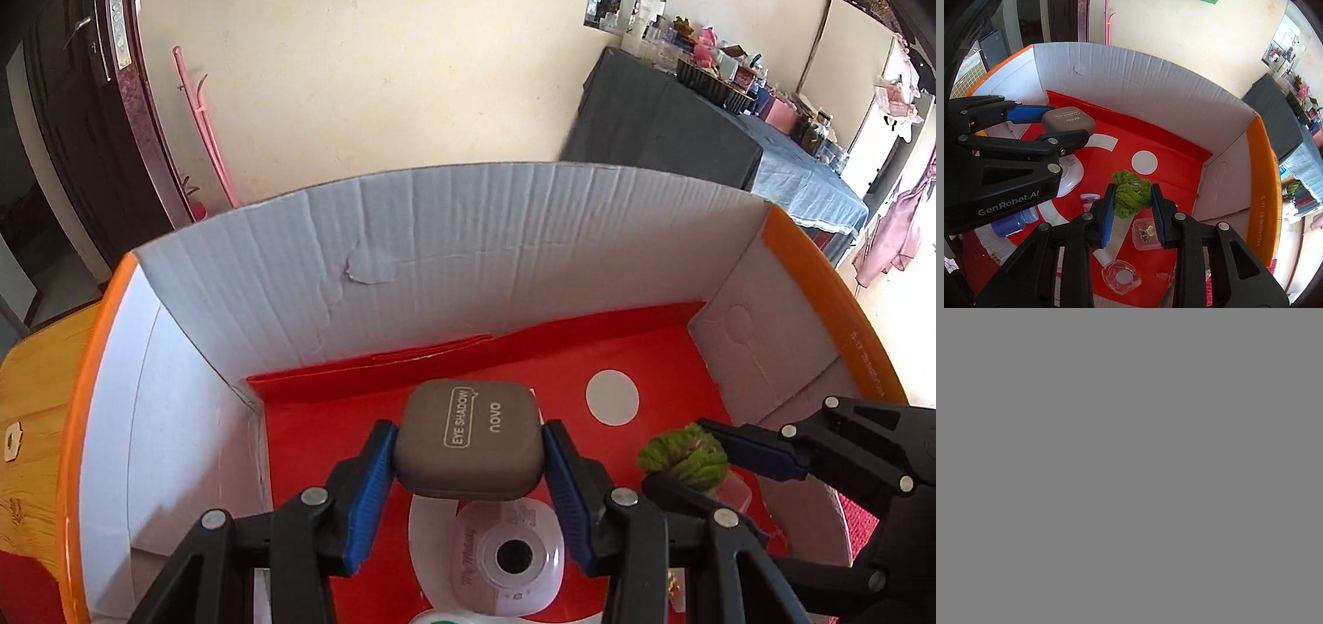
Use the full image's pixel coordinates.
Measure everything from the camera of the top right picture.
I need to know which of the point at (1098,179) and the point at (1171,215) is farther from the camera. The point at (1098,179).
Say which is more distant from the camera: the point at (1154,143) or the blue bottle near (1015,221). The point at (1154,143).
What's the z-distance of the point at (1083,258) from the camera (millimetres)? 44 mm.
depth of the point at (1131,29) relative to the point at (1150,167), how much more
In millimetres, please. 459 mm.
